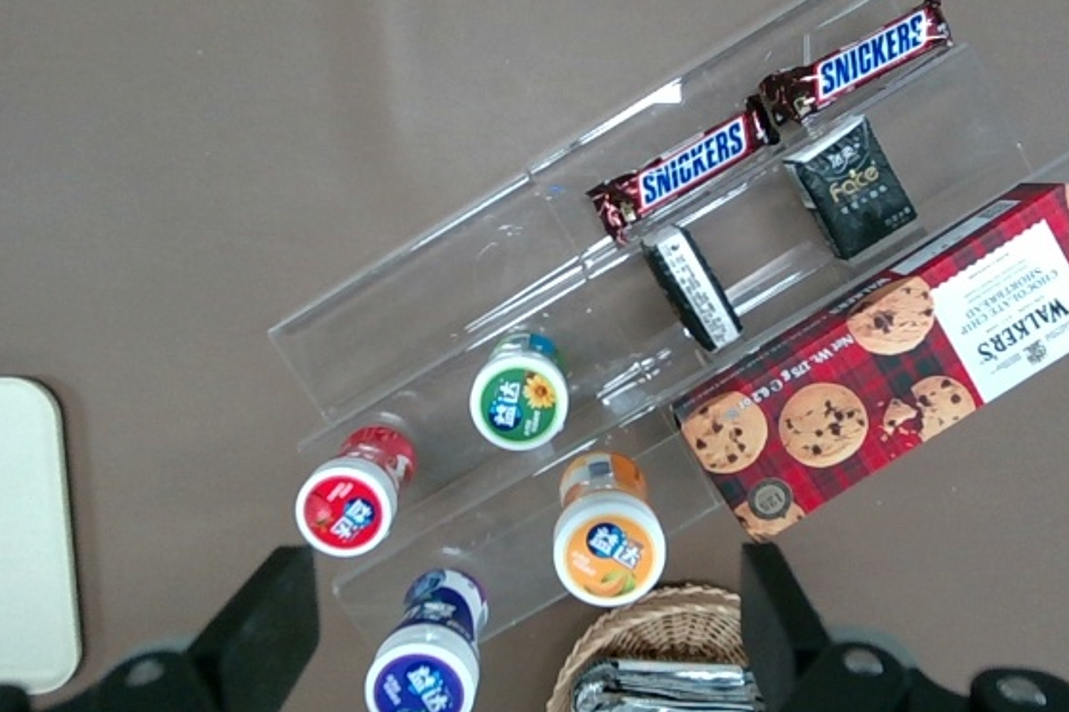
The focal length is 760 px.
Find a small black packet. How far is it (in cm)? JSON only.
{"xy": [850, 188], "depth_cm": 45.3}
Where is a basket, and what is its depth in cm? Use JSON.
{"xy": [690, 623], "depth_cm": 60.7}
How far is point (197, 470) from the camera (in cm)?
59.0
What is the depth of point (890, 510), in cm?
59.8
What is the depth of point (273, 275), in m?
0.569
